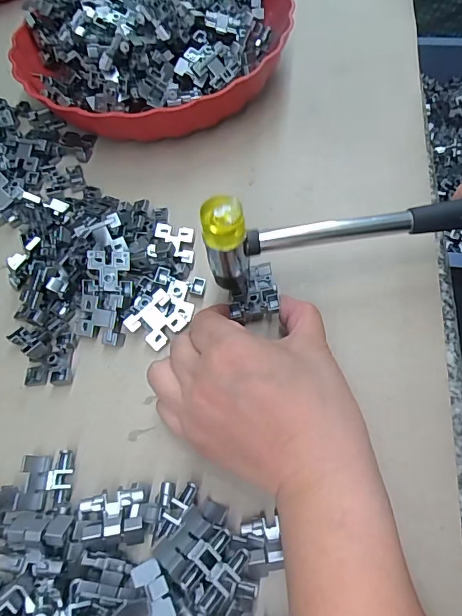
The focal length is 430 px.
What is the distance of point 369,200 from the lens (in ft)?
1.052

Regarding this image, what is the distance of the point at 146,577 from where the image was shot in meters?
0.199

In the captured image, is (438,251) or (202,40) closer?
(438,251)

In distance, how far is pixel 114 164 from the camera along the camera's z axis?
0.367 m

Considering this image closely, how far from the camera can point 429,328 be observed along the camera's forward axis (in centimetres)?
26.0

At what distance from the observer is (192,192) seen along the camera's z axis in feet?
1.109

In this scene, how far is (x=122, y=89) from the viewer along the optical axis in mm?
353

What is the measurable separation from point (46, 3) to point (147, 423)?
0.384 m

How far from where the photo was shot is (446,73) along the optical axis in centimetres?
65.0

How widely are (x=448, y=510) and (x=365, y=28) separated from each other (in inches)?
17.01

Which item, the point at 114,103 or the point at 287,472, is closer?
the point at 287,472

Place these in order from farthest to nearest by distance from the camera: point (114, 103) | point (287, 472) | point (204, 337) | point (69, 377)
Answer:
point (114, 103) > point (69, 377) > point (204, 337) > point (287, 472)

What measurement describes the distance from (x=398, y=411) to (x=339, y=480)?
0.082 metres

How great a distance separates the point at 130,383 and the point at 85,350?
0.040m

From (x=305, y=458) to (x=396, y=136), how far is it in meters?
0.282

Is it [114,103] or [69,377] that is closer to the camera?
[69,377]

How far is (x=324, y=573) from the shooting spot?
6.54 inches

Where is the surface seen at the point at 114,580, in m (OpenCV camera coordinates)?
(-0.053, 0.126, 0.208)

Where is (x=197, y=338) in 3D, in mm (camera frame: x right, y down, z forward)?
(-16, 15, 218)

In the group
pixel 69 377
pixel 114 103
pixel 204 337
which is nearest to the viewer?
pixel 204 337

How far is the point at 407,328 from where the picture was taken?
261 mm

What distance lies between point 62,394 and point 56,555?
0.291 feet

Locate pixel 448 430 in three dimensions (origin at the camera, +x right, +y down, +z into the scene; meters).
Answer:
(0.120, 0.067, 0.233)
